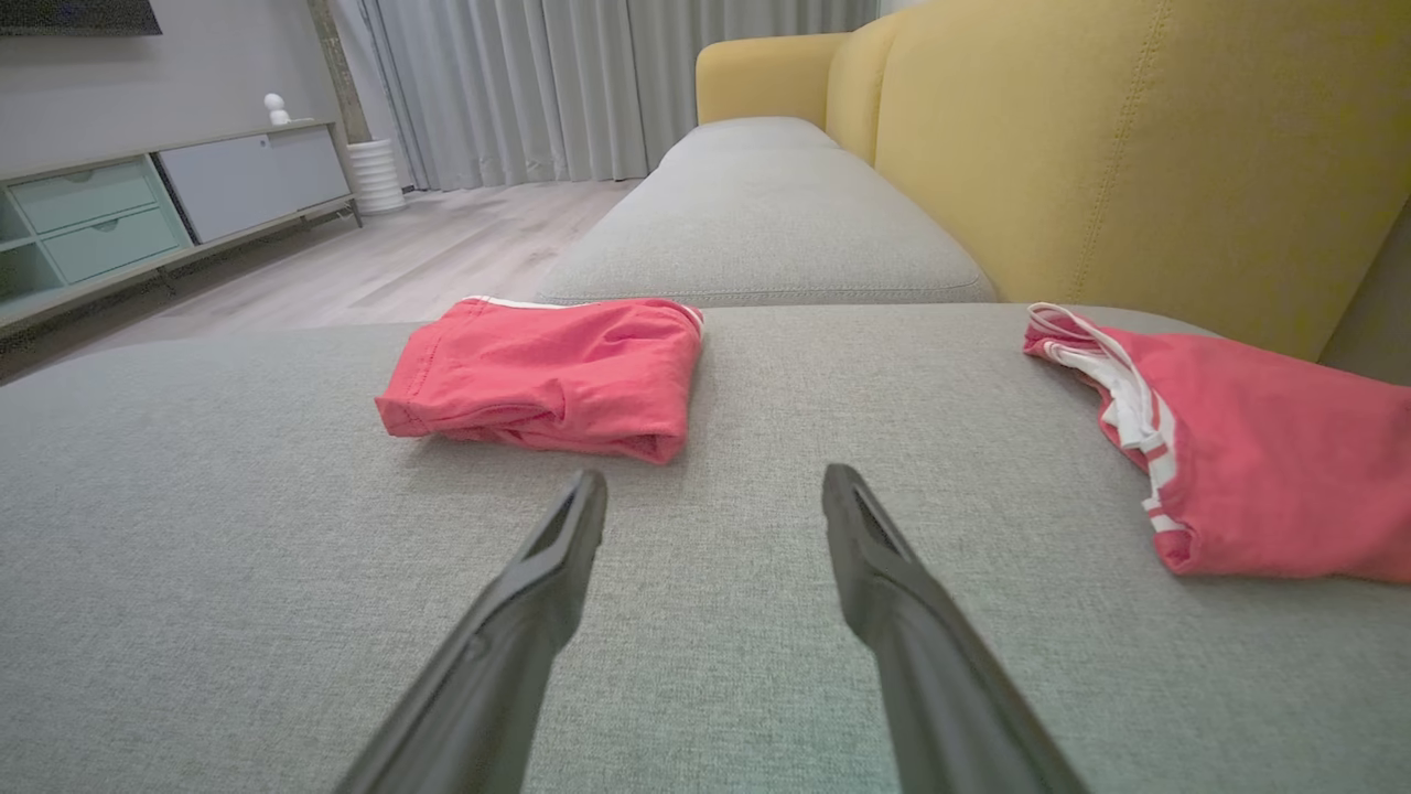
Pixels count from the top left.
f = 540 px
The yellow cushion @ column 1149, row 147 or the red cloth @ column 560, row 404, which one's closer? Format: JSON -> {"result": "red cloth"}
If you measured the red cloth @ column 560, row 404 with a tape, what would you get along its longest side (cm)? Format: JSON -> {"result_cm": 15}
